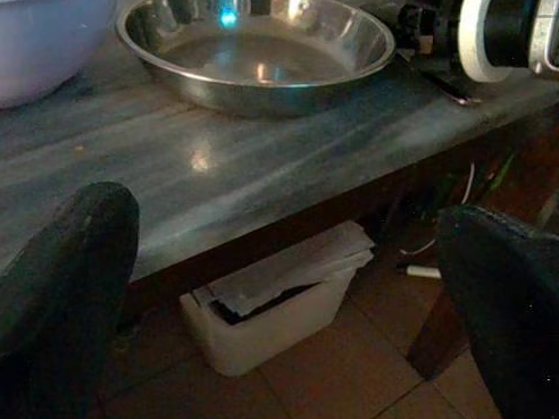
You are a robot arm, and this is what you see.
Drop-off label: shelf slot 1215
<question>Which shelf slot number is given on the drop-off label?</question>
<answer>Slot 1215</answer>
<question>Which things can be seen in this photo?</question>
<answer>There is a shiny metal dish, part of a pale bowl, a marbled tabletop, a white container on a tiled floor, and two dark gripper fingers.</answer>
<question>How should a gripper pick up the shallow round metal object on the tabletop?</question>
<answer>Grip its rim and keep it level</answer>
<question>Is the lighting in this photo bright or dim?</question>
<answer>Dim</answer>
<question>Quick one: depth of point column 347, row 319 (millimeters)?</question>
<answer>~1014 mm</answer>
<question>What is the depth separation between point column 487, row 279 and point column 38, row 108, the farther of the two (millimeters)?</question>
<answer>~133 mm</answer>
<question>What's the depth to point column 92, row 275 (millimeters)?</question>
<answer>~74 mm</answer>
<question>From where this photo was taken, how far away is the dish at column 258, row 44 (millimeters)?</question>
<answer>~300 mm</answer>
